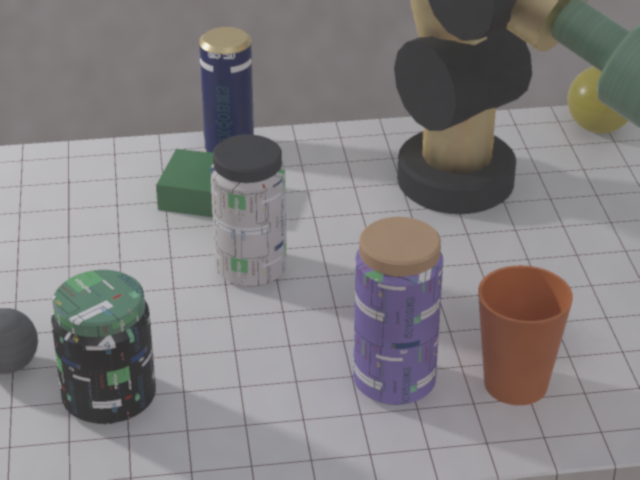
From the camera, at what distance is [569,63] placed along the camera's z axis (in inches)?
78.91

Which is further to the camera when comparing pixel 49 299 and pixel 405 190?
pixel 405 190

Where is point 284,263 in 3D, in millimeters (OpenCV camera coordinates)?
(-33, 22, 1389)

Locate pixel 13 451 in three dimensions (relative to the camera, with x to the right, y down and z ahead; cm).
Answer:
(-25.0, 17.2, 120.6)

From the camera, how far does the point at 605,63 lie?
4.012ft

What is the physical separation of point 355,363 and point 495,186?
1.002 feet

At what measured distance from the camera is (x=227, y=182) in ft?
4.33

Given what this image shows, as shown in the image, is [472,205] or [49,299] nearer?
[49,299]

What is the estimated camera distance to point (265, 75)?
195.0cm

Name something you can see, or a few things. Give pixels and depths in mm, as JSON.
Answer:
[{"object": "can", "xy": [226, 85], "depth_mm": 1503}]

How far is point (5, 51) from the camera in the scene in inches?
73.92

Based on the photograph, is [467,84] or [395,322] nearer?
[395,322]

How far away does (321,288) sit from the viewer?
1.38 meters

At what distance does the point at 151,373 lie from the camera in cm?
123.2

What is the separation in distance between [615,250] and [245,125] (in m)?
0.40

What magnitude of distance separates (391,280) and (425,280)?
27mm

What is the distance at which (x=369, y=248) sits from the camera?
1.18 m

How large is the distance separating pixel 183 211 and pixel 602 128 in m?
0.46
